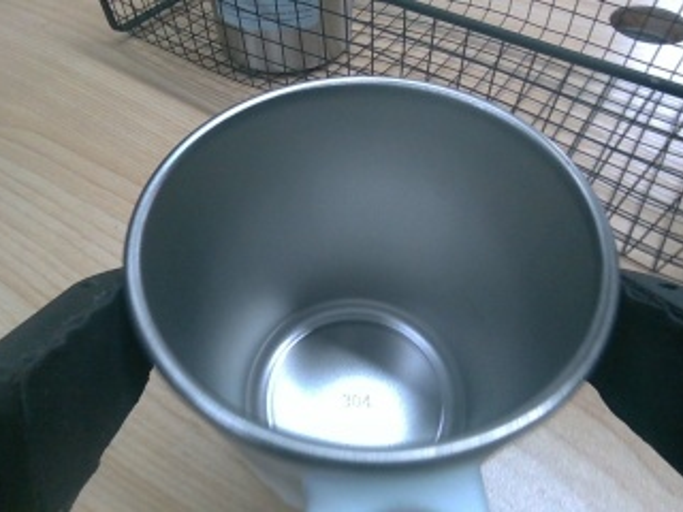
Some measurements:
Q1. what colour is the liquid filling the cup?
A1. No liquid, it's empty

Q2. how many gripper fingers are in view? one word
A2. Two

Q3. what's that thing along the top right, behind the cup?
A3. black wire basket

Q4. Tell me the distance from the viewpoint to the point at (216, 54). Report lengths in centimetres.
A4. 30.0 cm

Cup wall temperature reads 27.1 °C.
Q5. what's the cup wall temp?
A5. The cup wall is at 27.1 °C.

